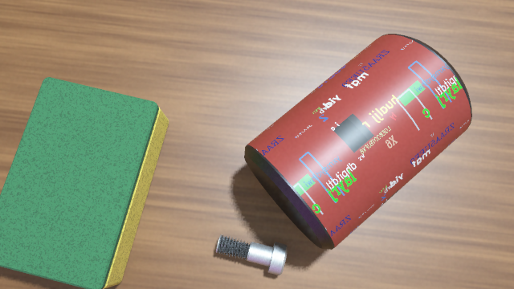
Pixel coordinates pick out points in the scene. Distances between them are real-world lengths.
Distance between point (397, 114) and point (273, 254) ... 0.107 meters
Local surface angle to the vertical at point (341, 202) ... 57°
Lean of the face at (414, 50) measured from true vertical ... 67°
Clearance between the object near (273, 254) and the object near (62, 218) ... 0.053 meters
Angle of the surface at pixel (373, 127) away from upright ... 86°
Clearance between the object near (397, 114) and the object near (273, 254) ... 0.012 meters
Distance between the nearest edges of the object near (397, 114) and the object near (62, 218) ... 0.056 meters
